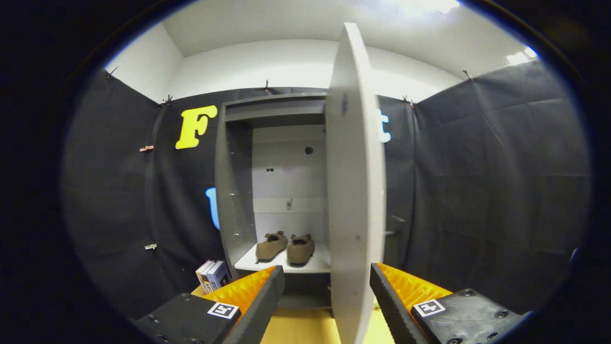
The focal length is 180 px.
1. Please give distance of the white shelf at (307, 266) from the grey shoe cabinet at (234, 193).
My estimate is 37.8 cm.
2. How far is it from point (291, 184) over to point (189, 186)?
About 61.1 cm.
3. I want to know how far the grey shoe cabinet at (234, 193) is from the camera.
60.9 cm.
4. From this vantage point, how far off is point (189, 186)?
The depth is 88.8 cm.
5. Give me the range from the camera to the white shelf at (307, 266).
I'd estimate 52.0 cm.
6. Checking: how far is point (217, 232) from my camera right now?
Roughly 85.8 cm from the viewpoint.
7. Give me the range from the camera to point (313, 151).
80.4 cm or so.
